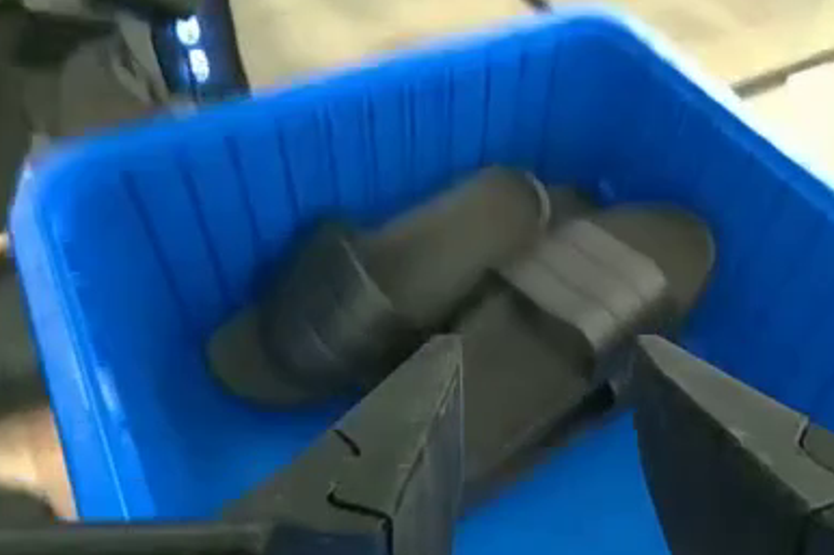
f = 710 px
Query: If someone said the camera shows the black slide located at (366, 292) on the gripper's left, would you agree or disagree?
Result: agree
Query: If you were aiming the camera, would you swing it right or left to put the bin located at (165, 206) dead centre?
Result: left
